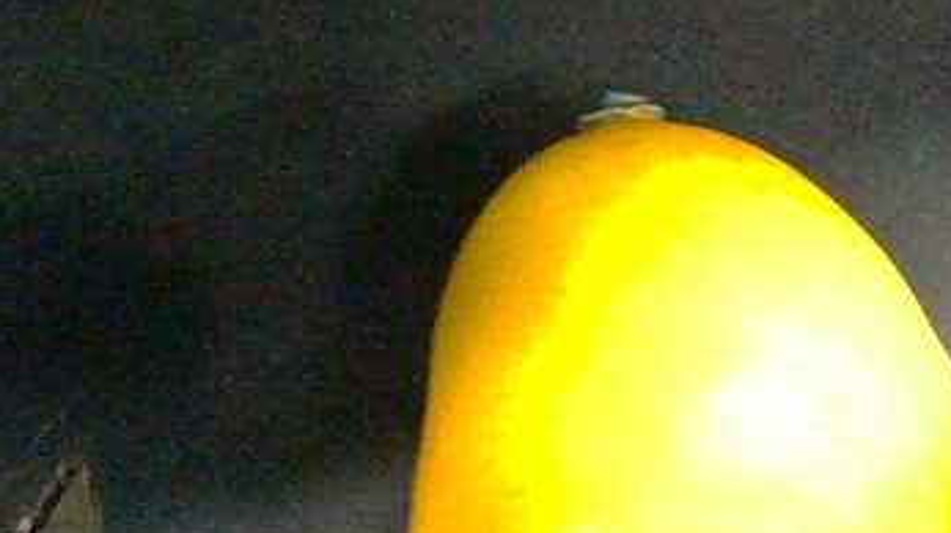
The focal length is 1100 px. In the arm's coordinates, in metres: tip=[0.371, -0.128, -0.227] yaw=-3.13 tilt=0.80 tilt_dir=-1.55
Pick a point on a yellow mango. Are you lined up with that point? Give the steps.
Yellow mango: pixel (710, 520)
Going straight down, the gripper lands at: (521, 475)
Error right in the picture ≈ 0.015 m
Error up in the picture ≈ -0.004 m
Picture right, in the arm's axes = (cos(yaw), sin(yaw)) = (cos(-3.13), sin(-3.13)) = (-1.000, -0.012)
Picture up, in the arm's axes = (-sin(yaw), cos(yaw)) = (0.012, -1.000)
Move = error right · picture right + error up · picture up = 0.015 · (-1.000, -0.012) + (-0.004) · (0.012, -1.000) = (-0.015, 0.004) m
Goal = tip + move = (0.371, -0.128) + (-0.015, 0.004) = (0.356, -0.124) m
Distance to move = √((-0.015)² + 0.004²) = 0.016 m
Lined up (within 0.02 m)? 0.016 < 0.02, so yes
